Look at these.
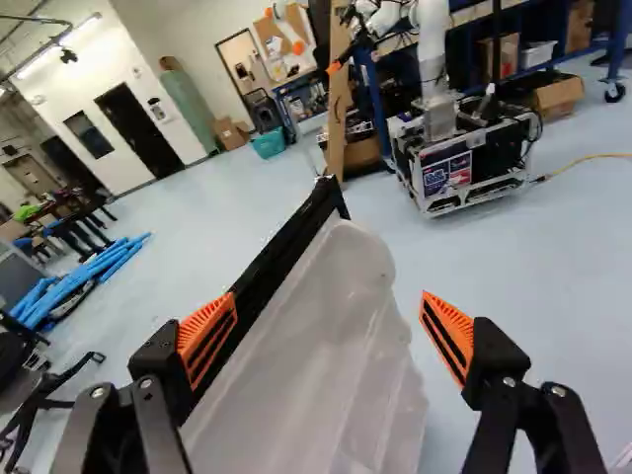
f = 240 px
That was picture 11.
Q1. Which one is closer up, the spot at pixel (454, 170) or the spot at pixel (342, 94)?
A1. the spot at pixel (454, 170)

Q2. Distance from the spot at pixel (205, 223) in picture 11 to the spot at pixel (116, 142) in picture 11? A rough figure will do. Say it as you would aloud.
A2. four hundred eighty-seven centimetres

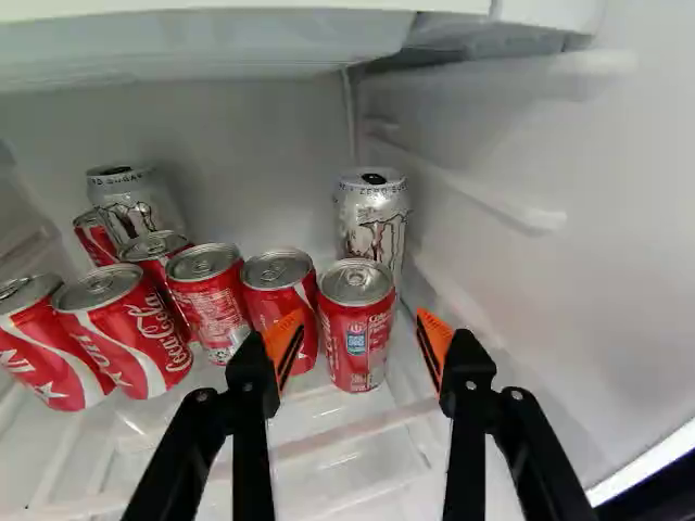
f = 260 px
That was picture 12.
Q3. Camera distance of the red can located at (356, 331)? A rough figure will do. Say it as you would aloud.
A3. eighteen centimetres

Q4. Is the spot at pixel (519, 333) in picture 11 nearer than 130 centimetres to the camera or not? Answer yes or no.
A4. yes

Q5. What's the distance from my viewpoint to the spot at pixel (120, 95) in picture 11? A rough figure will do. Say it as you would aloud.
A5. four hundred eighty-four centimetres

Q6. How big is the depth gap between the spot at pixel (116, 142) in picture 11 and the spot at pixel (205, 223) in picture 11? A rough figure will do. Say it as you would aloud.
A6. two hundred sixty-six centimetres

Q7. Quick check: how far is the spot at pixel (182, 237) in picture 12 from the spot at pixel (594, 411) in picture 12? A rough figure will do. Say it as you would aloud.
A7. thirty-two centimetres

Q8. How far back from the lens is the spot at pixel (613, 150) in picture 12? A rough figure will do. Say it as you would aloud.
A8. nine centimetres

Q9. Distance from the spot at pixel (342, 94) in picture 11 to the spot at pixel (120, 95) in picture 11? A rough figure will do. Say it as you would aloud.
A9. five hundred seventy-nine centimetres

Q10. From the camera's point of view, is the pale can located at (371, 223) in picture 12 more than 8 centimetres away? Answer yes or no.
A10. yes

